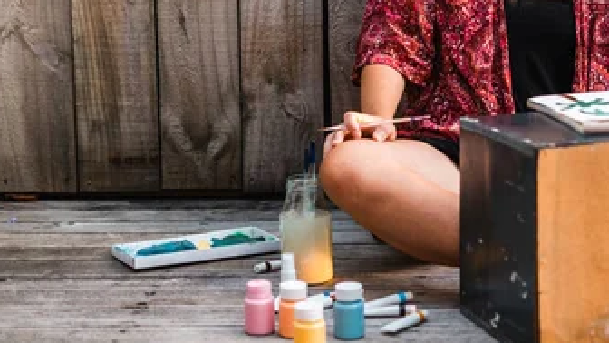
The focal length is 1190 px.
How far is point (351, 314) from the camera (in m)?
2.01
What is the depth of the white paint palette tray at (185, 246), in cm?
251.2
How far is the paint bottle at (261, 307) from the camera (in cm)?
203.1
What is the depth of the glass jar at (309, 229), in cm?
230.3
